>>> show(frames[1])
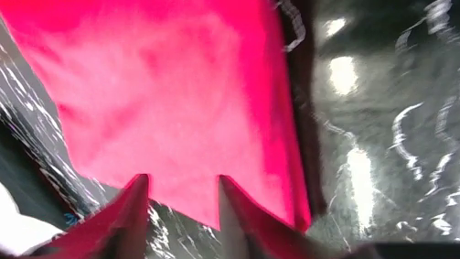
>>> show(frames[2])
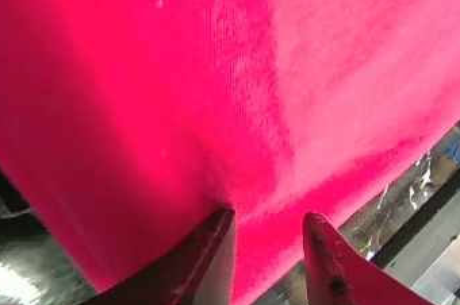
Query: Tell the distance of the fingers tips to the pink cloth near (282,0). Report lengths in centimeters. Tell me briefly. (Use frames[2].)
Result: 6.5 cm.
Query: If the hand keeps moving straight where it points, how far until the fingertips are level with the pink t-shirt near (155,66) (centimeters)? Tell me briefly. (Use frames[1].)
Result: Roughly 7.2 cm.
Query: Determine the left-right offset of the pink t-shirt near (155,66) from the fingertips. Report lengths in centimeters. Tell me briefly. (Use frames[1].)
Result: Just about 1.5 cm to the left.
